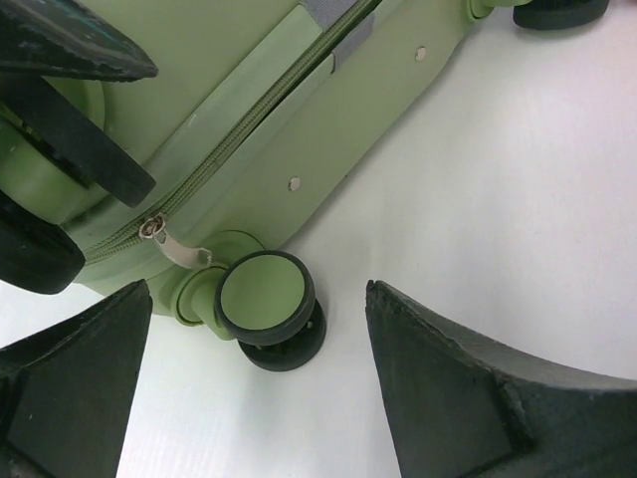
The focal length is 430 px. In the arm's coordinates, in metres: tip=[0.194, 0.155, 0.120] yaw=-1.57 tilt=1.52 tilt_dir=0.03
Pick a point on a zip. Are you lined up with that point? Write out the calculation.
Zip: at (126, 238)
Where the gripper would land if it went straight down: (352, 382)
Error right in the picture ~ -0.067 m
Error up in the picture ~ 0.042 m
Picture right, in the arm's axes = (cos(yaw), sin(yaw)) = (cos(-1.57), sin(-1.57)) = (0.001, -1.000)
Picture up, in the arm's axes = (-sin(yaw), cos(yaw)) = (1.000, 0.001)
Move = error right * picture right + error up * picture up = -0.067 * (0.001, -1.000) + 0.042 * (1.000, 0.001) = (0.042, 0.067) m
New position = tip + move = (0.194, 0.155) + (0.042, 0.067) = (0.236, 0.222) m
Length of the move = sqrt(0.042**2 + 0.067**2) = 0.079 m
Lined up (within 0.02 m)? 0.079 >= 0.02, so no
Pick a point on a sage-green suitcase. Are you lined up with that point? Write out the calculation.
Sage-green suitcase: at (290, 77)
Where the gripper would land if it went straight down: (352, 382)
Error right in the picture ~ 0.018 m (measured in the arm's xy plane; from this camera angle, the point appears left of the landing spot)
Error up in the picture ~ 0.108 m
Picture right, in the arm's axes = (cos(yaw), sin(yaw)) = (cos(-1.57), sin(-1.57)) = (0.001, -1.000)
Picture up, in the arm's axes = (-sin(yaw), cos(yaw)) = (1.000, 0.001)
Move = error right * picture right + error up * picture up = 0.018 * (0.001, -1.000) + 0.108 * (1.000, 0.001) = (0.108, -0.018) m
New position = tip + move = (0.194, 0.155) + (0.108, -0.018) = (0.302, 0.137) m
Length of the move = sqrt(0.108**2 + (-0.018)**2) = 0.109 m
Lined up (within 0.02 m)? 0.109 >= 0.02, so no
